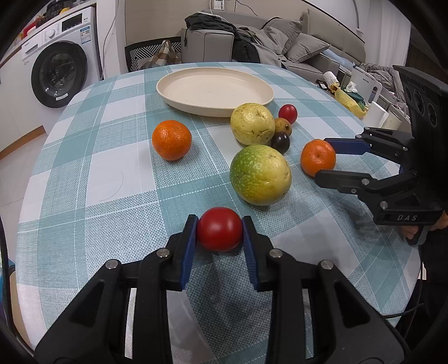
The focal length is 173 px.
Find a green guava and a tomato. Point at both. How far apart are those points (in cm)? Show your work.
Green guava: pixel (260, 174), depth: about 11.7 cm
Tomato: pixel (219, 229), depth: about 10.3 cm
Difference in the image plane: about 4.4 cm
Depth difference = 11.7 - 10.3 = 1.4 cm
Distance = sqrt(difference in the image plane^2 + depth difference^2) = sqrt(4.4^2 + 1.4^2) = 4.6 cm
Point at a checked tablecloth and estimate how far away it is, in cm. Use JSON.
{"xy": [92, 179], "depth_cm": 14.7}
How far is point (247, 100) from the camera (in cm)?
27.2
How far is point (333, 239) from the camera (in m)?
0.129
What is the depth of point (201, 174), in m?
0.166
